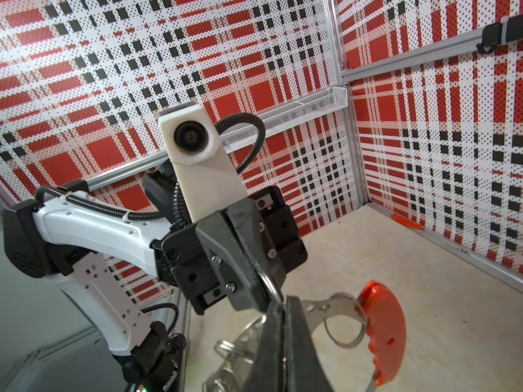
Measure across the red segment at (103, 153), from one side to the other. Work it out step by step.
Real span: about 6.7 cm
Edge pixels: (94, 158), (116, 146)
Span in pixels = sqrt((116 - 94)^2 + (158 - 146)^2) = 25 px
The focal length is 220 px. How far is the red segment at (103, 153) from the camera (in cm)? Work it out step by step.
Depth = focal length * real span / span in pixels = 220 * 6.7 / 25 = 59.0 cm
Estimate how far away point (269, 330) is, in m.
0.07
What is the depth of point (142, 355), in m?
0.42
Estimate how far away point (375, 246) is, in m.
0.67
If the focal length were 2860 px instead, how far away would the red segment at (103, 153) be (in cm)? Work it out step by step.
Depth = focal length * real span / span in pixels = 2860 * 6.7 / 25 = 766.5 cm
